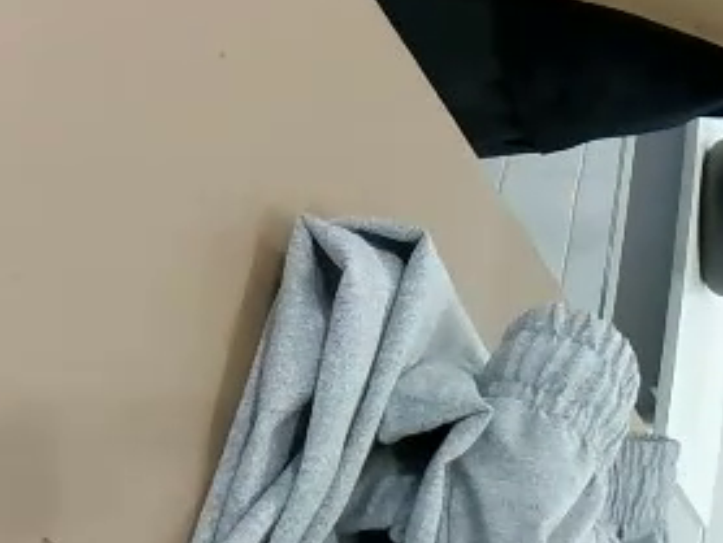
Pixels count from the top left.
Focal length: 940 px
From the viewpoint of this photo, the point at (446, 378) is 26.3 cm away.
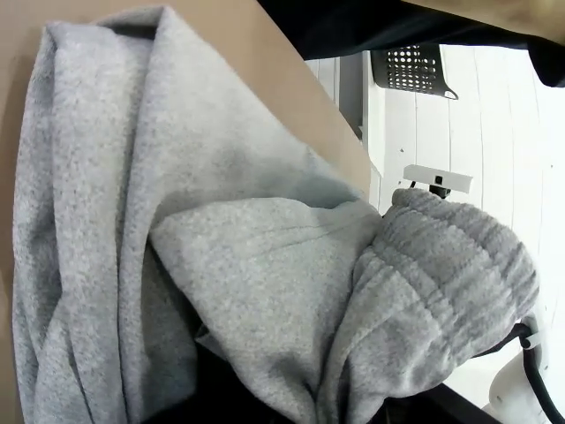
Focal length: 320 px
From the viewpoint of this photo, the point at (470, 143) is 146.0 cm away.
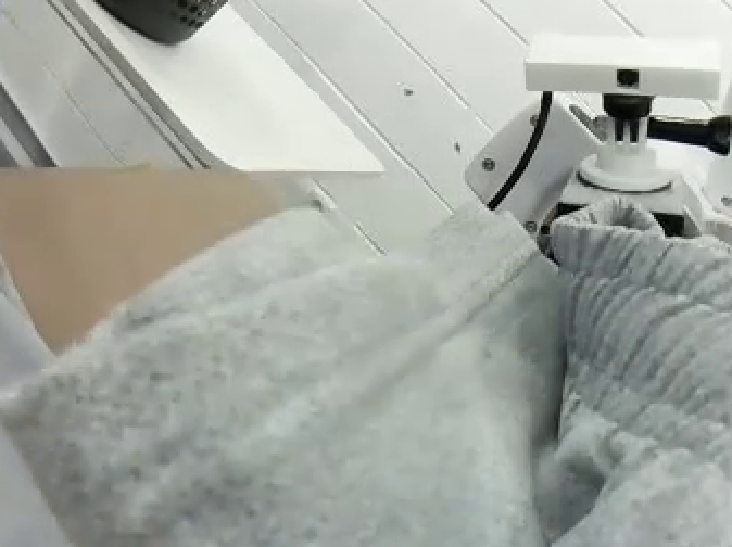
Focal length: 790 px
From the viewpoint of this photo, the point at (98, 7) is 89.8 cm away.
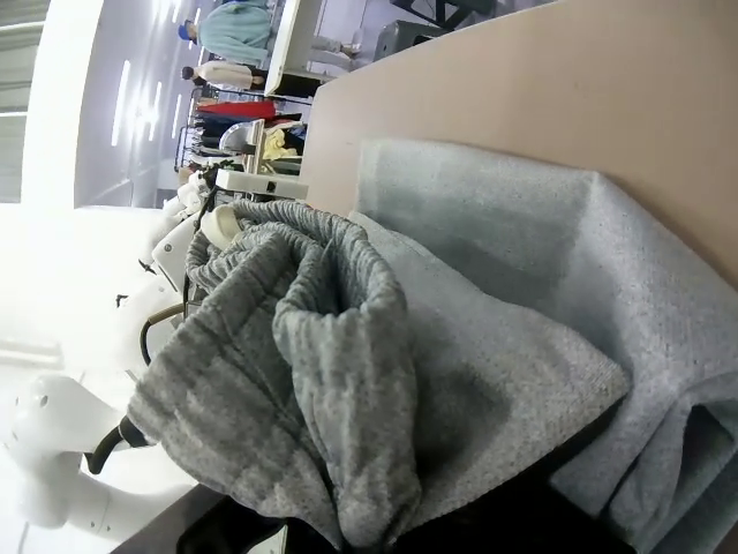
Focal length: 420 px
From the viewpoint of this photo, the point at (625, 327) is 11.7 cm away.
